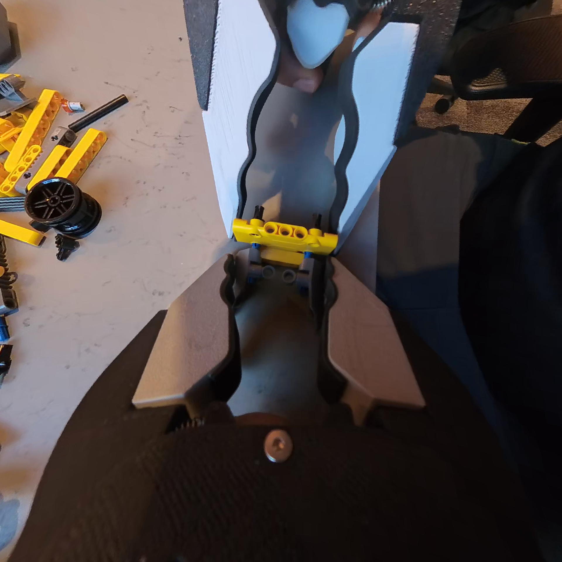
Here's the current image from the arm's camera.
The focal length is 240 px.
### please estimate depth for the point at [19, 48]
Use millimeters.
193 mm

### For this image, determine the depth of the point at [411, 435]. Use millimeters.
55 mm

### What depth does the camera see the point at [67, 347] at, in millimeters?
140 mm

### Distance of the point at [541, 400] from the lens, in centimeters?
19 cm

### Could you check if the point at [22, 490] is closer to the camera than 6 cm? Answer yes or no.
no

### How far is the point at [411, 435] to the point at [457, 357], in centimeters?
23 cm

